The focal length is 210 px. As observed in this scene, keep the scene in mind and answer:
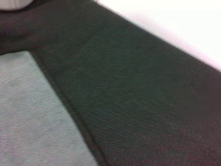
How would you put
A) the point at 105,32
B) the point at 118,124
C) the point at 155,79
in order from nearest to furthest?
the point at 118,124, the point at 155,79, the point at 105,32

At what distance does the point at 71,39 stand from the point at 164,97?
0.690 feet

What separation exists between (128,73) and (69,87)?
0.103 metres

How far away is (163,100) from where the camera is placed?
0.325 meters

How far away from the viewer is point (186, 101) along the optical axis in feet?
1.070

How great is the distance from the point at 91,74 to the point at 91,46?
74mm

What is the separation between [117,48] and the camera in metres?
0.400

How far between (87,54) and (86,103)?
11.2 cm

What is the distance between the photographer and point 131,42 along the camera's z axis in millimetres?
416

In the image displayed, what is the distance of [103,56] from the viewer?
383mm

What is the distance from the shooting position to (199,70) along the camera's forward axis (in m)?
0.376

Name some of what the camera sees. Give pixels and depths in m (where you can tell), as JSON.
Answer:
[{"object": "black tablecloth", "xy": [138, 96]}, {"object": "towel", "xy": [31, 114], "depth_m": 0.292}]

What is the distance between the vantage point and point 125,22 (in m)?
0.464

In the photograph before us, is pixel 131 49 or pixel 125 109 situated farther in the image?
pixel 131 49

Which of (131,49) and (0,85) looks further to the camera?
(131,49)

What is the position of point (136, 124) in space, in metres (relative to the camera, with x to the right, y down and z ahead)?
(0.034, 0.057, 0.294)

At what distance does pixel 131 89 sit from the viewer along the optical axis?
0.334 m

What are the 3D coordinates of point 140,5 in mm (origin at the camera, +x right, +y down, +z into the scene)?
(63, -175, 472)
